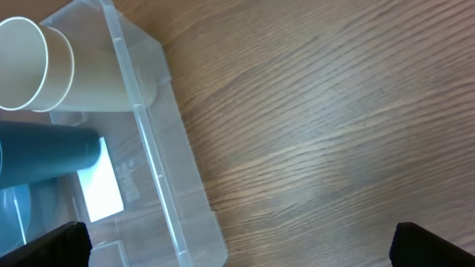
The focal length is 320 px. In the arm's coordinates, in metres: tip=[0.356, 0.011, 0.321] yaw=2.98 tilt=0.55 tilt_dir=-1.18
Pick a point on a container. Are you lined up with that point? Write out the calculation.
Container: at (136, 198)
Where the gripper would land: (316, 160)
Offset right in the image ≈ -0.270 m
Offset up in the image ≈ -0.066 m
Image right, in the arm's axes = (cos(yaw), sin(yaw)) = (cos(2.98), sin(2.98)) = (-0.987, 0.161)
Image up, in the arm's axes = (-sin(yaw), cos(yaw)) = (-0.161, -0.987)
Move = offset right × image right + offset up × image up = -0.270 × (-0.987, 0.161) + (-0.066) × (-0.161, -0.987) = (0.277, 0.022) m
New position = tip + move = (0.356, 0.011) + (0.277, 0.022) = (0.633, 0.033) m
Length of the move = √(0.277² + 0.022²) = 0.278 m
Lined up (within 0.02 m)? 0.278 ≥ 0.02, so no
